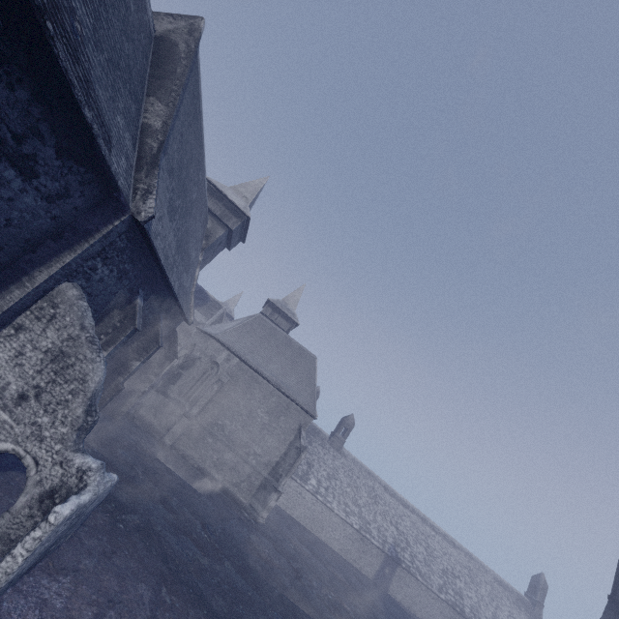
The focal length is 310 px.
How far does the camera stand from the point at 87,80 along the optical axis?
5.36m

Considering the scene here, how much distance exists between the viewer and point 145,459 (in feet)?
53.2

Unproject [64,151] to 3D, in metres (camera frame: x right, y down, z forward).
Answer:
(-4.89, -3.15, 6.17)

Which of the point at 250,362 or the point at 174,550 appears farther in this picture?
the point at 250,362

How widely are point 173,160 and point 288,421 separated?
18449 millimetres

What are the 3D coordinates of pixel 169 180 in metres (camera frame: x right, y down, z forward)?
(-4.90, -4.53, 10.86)

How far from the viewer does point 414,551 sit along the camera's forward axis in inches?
1403

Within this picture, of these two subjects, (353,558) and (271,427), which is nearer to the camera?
(271,427)

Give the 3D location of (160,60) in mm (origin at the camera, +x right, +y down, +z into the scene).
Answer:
(-4666, -7777, 9664)

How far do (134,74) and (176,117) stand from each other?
85.0 inches

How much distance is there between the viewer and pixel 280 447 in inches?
877

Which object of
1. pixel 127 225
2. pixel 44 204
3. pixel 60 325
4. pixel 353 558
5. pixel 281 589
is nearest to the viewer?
pixel 44 204

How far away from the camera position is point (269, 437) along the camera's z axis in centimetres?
2239

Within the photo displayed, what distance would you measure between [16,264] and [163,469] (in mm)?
13825

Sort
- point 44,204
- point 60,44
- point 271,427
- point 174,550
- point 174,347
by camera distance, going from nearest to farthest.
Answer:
point 60,44 < point 44,204 < point 174,550 < point 174,347 < point 271,427

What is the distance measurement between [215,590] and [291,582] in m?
7.40

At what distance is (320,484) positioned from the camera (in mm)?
33844

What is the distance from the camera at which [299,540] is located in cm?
2483

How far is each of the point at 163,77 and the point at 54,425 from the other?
399 inches

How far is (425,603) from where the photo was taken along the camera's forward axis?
3284 cm

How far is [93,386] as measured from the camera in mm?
7352

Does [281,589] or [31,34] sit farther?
[281,589]

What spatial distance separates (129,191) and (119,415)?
15668 millimetres
